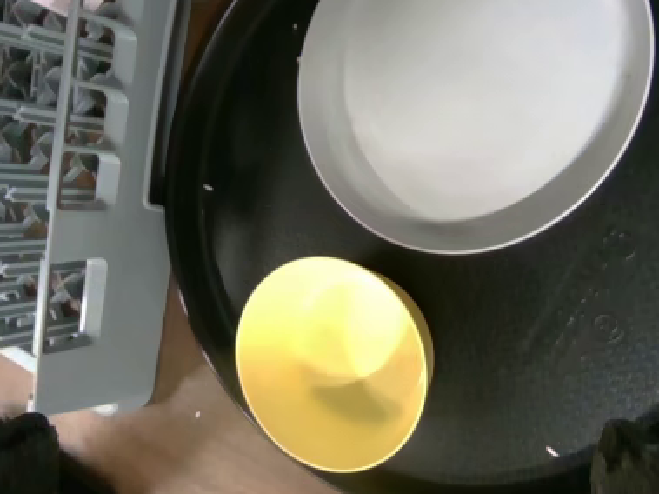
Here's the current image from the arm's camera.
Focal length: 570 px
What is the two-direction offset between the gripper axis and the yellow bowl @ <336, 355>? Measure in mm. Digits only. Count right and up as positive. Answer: (8, -145)
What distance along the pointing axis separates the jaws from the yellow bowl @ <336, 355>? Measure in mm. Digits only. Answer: 224
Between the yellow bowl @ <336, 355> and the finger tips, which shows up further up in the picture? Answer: the yellow bowl @ <336, 355>
